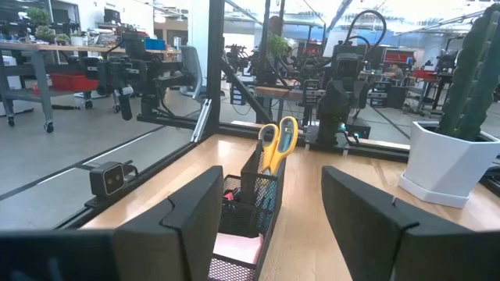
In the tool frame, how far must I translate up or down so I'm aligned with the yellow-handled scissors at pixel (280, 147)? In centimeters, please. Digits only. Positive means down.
9
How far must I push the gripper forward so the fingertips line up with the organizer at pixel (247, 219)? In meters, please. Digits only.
0.18
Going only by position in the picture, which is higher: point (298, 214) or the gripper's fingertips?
the gripper's fingertips
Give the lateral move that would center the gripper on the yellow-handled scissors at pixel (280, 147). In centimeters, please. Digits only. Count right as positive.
3
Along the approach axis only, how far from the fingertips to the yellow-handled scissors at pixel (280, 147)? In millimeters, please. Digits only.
265
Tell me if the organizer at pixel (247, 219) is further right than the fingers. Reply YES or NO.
NO
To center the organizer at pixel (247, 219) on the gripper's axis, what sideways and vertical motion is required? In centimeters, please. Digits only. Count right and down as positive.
-2, 16
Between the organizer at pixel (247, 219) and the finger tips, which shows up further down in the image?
the organizer at pixel (247, 219)
